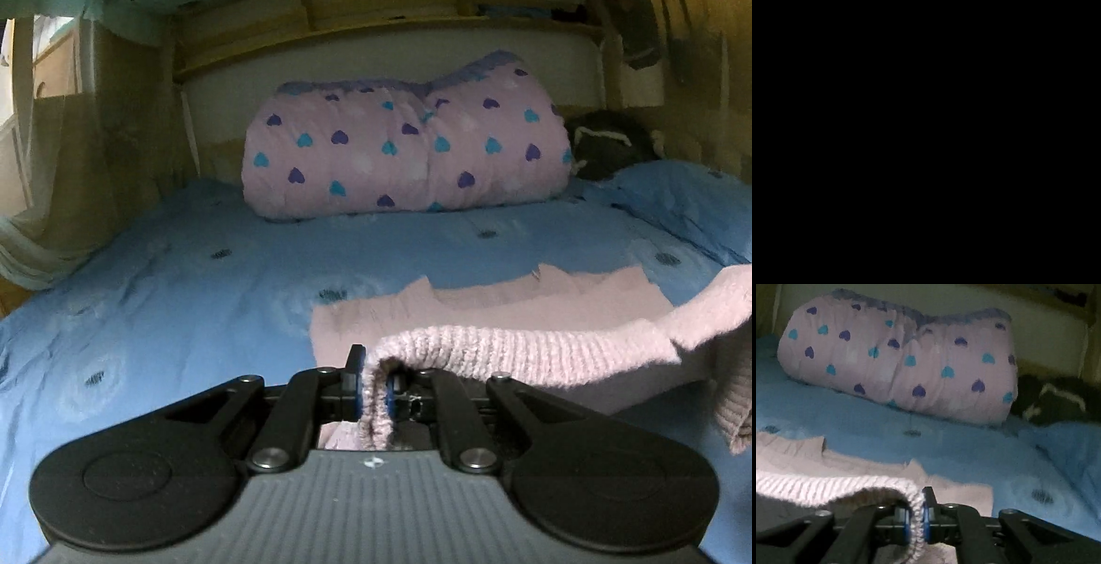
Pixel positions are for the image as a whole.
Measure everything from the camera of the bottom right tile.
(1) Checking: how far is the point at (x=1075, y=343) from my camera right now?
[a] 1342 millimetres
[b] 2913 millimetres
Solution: a
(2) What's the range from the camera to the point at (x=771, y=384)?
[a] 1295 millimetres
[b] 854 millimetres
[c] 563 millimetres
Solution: b
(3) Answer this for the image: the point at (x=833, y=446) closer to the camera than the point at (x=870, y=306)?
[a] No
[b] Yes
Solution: b
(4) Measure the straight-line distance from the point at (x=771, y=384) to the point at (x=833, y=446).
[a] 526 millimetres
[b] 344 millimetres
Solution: a
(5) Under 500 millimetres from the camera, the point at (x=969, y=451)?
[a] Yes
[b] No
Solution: b
